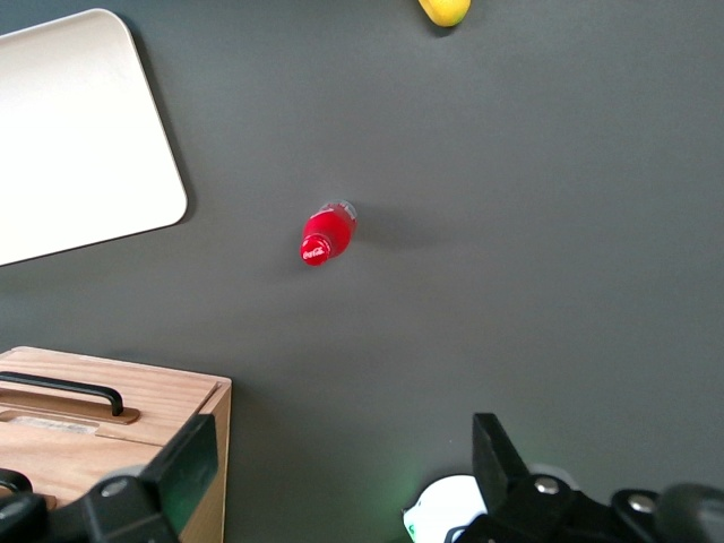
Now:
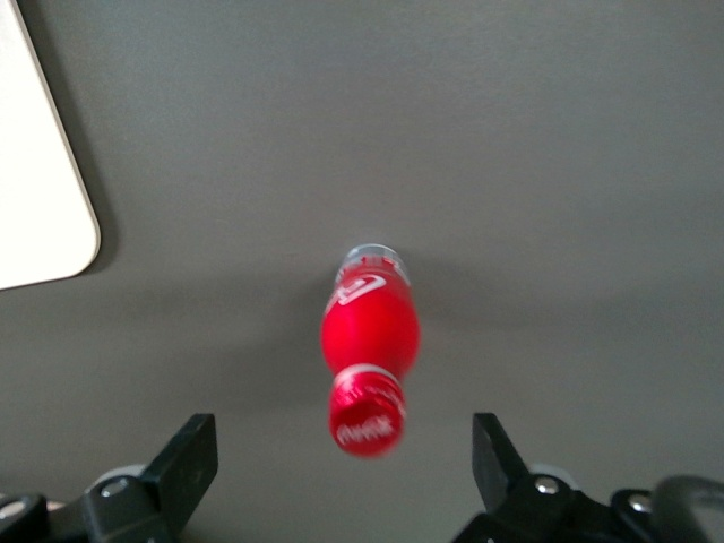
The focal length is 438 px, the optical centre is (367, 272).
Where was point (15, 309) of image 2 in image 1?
[142, 244]
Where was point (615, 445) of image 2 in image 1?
[490, 317]
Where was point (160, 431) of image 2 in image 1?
[221, 315]
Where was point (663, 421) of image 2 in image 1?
[517, 301]
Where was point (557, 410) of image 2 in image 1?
[451, 295]
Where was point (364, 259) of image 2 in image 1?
[329, 204]
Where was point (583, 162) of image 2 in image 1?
[448, 148]
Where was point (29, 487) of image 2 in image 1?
[148, 352]
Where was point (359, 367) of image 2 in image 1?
[313, 233]
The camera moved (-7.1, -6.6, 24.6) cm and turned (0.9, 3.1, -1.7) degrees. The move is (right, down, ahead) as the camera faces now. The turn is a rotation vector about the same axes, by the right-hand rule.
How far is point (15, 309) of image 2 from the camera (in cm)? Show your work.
Same point in image 1: (142, 244)
Lens distortion: small
With the camera's turn undone = (142, 244) rotated by (-0.9, -3.1, 1.7) degrees = (112, 243)
Shift in x = 112 − 15 = 97 px
Pixels from centre = 112 − 367 = -255 px
Depth = (focal length × move right − pixels from centre × move ahead) / shift = (438 × (-7.1) − (-255) × 24.6) / 97 = (-3109.8 − (-6273)) / 97 = 3163.2 / 97 = 32.6 cm
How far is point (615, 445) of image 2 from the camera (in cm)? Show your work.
Same point in image 1: (490, 317)
Lens distortion: small
With the camera's turn undone = (490, 317) rotated by (-0.9, -3.1, 1.7) degrees = (464, 327)
Shift in x = 464 − 615 = -151 px
Pixels from centre = 464 − 367 = 97 px
Depth = (focal length × move right − pixels from centre × move ahead) / shift = (438 × (-7.1) − 97 × 24.6) / (-151) = (-3109.8 − 2386.2) / (-151) = -5496 / (-151) = 36.4 cm
